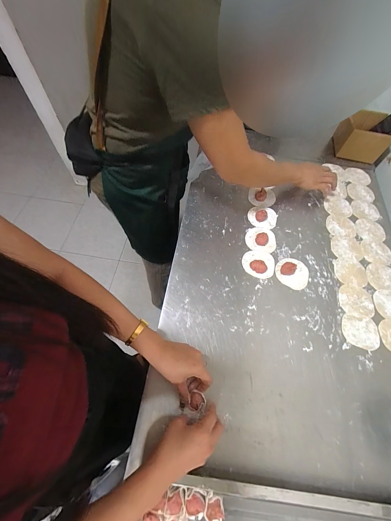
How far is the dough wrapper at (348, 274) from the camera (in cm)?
58.1
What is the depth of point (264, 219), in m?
0.643
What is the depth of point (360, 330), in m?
0.510
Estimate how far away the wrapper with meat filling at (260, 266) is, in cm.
58.3
